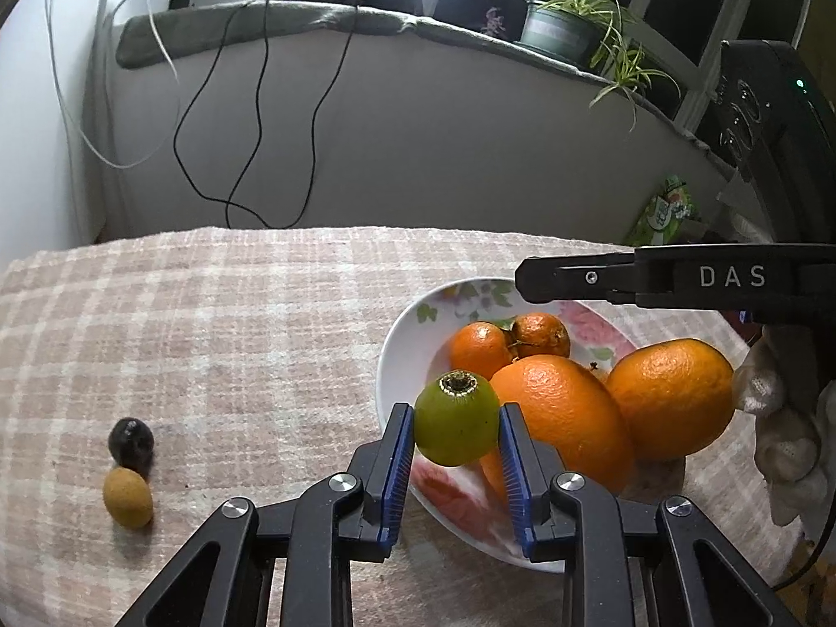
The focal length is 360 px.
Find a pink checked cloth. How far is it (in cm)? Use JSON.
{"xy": [229, 330], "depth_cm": 18.3}
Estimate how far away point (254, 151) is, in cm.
41.6
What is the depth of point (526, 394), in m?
0.14
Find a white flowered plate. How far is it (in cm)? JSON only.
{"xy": [400, 342], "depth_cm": 17.6}
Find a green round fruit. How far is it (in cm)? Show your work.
Position in the image: (457, 425)
Edge pixels: (414, 416), (498, 420)
Apparent span = sqrt((498 - 414)**2 + (420 - 416)**2) = 84 px
Real span ~ 2.8 cm
Depth = focal length * real span / apparent span = 360 * 2.8 / 84 = 12.0 cm
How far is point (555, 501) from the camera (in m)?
0.07
